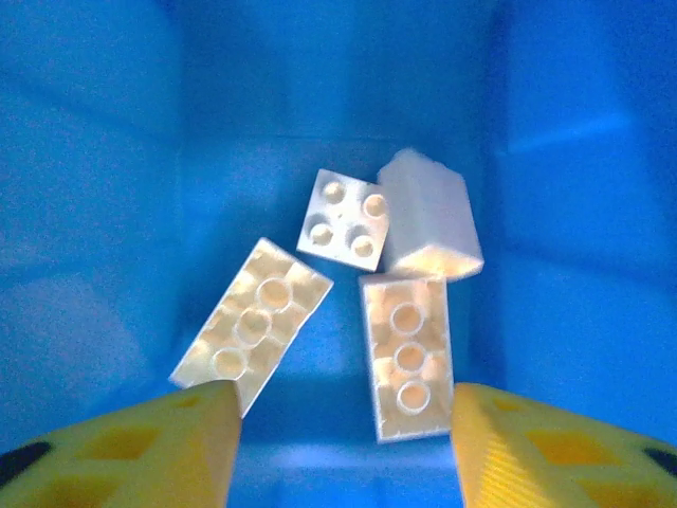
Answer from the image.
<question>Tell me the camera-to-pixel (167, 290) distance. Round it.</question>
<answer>About 16 cm.</answer>
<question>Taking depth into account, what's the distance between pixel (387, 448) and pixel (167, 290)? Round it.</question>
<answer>About 12 cm.</answer>
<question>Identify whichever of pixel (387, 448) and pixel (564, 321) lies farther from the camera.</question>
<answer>Pixel (387, 448).</answer>
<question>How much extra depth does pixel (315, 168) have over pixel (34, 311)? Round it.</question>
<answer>About 8 cm.</answer>
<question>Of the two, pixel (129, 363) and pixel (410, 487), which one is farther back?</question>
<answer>Pixel (410, 487).</answer>
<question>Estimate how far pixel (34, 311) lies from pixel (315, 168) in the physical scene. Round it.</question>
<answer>About 11 cm.</answer>
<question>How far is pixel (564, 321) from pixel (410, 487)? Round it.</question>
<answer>About 9 cm.</answer>
